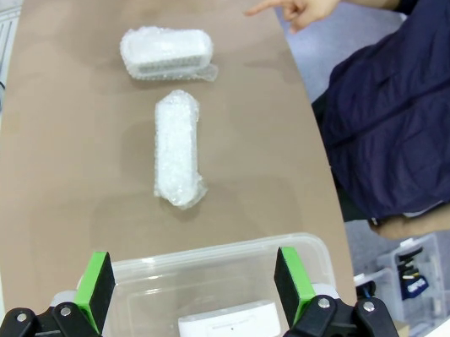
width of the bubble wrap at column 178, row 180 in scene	2.3in
